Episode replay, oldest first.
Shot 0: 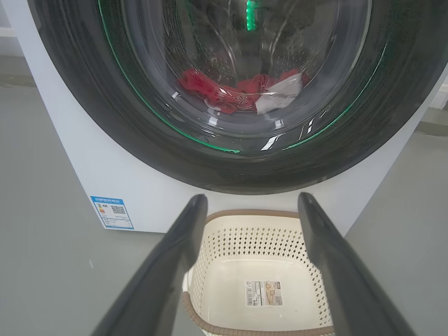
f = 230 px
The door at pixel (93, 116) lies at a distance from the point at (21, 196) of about 51 cm.
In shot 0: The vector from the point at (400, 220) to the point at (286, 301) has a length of 44 cm.
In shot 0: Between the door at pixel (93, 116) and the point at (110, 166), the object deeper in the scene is the point at (110, 166).
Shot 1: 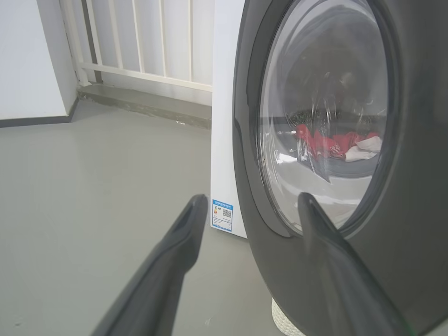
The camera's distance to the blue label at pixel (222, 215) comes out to 67 cm.
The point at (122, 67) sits 124 cm from the camera.
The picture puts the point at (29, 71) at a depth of 115 cm.
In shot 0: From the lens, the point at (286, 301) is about 45 cm away.
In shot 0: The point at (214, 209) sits 48 cm from the camera.
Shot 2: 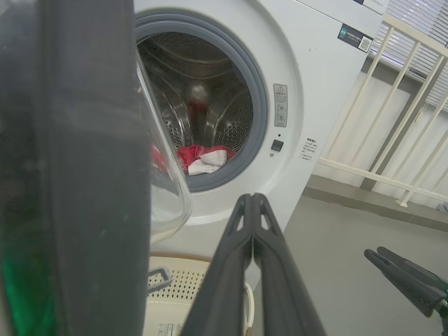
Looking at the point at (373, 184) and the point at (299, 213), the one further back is the point at (373, 184).
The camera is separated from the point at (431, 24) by 92 cm.
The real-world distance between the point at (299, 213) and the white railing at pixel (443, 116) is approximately 114 cm.
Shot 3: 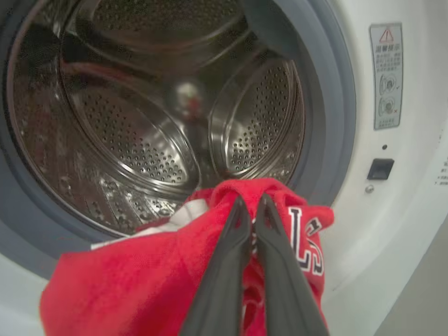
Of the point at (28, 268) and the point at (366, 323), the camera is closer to the point at (28, 268).
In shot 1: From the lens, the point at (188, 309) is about 53 cm away.
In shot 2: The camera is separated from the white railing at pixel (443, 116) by 121 cm.
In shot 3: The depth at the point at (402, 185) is 19 cm.
